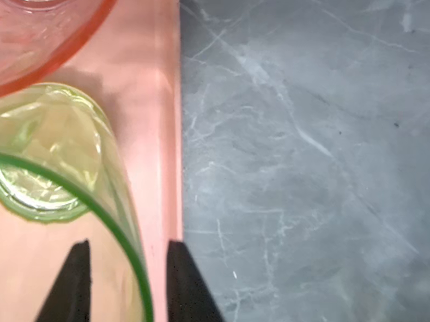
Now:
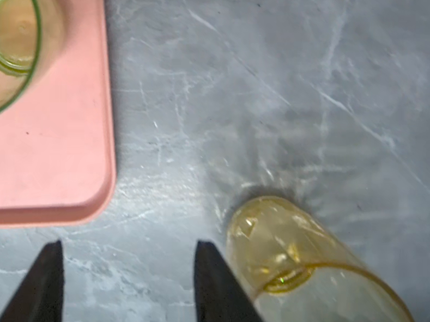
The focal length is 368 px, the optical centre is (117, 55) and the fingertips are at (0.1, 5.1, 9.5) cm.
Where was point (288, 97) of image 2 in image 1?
[417, 243]
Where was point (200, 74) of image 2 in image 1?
[302, 212]
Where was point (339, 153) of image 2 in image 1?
out of view
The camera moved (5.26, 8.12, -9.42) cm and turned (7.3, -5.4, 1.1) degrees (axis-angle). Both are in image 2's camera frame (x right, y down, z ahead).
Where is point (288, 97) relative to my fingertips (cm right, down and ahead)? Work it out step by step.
In image 1: (417, 243)
Lens distortion: small
With the camera's turn undone = (417, 243) rotated by (-7.3, 5.4, -1.1) degrees = (514, 321)
Shift in x = 514 - 288 = 226 px
Pixels from centre = 514 - 117 = 397 px
Depth = (focal length * move right - pixels from centre * move ahead) / shift = (368 * 5.26 - 397 * (-9.42)) / 226 = (1935.68 - (-3739.74)) / 226 = 5675.42 / 226 = 25.1 cm
Right of the camera ~ 11.6 cm
Down from the camera ~ 2.7 cm
Offset = (right, down, depth) - fingertips = (11.6, 2.7, 25.1) - (0.1, 5.1, 9.5) = (11.5, -2.4, 15.6) cm
Would the fingertips close on that exact spot? no
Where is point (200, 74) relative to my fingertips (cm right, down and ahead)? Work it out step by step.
In image 1: (302, 212)
Lens distortion: small
With the camera's turn undone = (302, 212) rotated by (-7.3, 5.4, -1.1) degrees = (367, 278)
Shift in y = 278 - 74 = 204 px
Pixels from centre = 278 - 55 = 223 px
Depth = (focal length * move down - pixels from centre * move ahead) / shift = (368 * 8.12 - 223 * (-9.42)) / 204 = (2988.16 - (-2100.66)) / 204 = 5088.82 / 204 = 24.9 cm
Right of the camera = (x - centre x) * depth / focal length = (200 - 117) * 24.9 / 368 = 5.6 cm
Down from the camera = (y - centre y) * depth / focal length = (74 - 55) * 24.9 / 368 = 1.3 cm
Offset = (right, down, depth) - fingertips = (5.6, 1.3, 24.9) - (0.1, 5.1, 9.5) = (5.5, -3.8, 15.4) cm
Would the fingertips close on that exact spot? no
